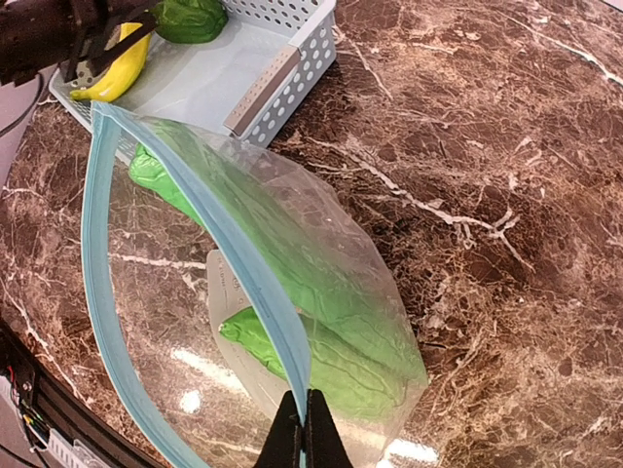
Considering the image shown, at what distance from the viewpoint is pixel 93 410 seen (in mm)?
301

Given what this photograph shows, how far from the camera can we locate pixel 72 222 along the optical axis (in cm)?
35.1

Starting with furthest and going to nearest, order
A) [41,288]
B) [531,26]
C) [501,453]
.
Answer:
[41,288]
[531,26]
[501,453]

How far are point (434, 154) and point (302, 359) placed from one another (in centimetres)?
23.6

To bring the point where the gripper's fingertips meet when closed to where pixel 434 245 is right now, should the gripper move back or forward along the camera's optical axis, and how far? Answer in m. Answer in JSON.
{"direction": "forward", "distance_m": 0.161}

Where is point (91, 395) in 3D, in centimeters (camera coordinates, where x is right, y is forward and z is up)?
(-24.7, 30.5, -18.7)

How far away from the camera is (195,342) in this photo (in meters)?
0.282

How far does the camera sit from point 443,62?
278 millimetres

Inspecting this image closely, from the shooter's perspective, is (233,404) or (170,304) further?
(170,304)

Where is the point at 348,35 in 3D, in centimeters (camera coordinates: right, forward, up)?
(4.8, 30.6, 20.9)

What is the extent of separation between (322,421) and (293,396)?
1.3 cm

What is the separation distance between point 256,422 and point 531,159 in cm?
33.7

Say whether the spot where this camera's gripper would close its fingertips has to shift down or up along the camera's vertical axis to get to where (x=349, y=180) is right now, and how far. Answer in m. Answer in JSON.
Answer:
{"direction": "up", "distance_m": 0.098}

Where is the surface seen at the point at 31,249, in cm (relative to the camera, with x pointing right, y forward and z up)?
(-38.7, 36.8, -2.1)

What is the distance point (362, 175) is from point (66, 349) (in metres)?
0.394

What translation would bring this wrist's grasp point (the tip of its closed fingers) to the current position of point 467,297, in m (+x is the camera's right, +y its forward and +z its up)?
(0.131, 0.147, 0.002)

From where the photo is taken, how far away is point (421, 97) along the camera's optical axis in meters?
0.277

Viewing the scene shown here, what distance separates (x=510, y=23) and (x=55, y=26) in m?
0.419

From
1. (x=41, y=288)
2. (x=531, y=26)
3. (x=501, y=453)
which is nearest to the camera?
(x=501, y=453)

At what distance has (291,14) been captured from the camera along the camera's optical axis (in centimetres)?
27.8

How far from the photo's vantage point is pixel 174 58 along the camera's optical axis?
0.352 metres

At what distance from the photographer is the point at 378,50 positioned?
0.295 m

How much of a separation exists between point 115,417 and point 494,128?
1.597 feet

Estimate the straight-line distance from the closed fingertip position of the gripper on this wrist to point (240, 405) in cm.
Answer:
20.4

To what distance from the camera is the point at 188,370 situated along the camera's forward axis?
0.915 feet

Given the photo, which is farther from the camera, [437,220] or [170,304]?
[170,304]

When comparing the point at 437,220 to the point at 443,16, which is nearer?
the point at 437,220
